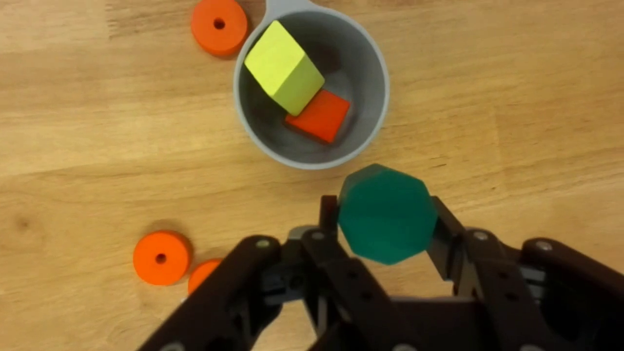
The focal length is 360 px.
Reading the image from its top edge downward, does the red block at column 319, row 120 come before the orange disc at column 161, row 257?
yes

Where would you grab the orange disc, its right or left side, to pull it in toward the middle of the image?
right

Suppose the frame were flipped horizontally; would the yellow block at column 286, row 74 then be rightward of the green block at column 388, row 215?
yes

Along the image's horizontal, which way should someone push the orange disc to move it toward the green block at column 388, row 215, right or left?
right

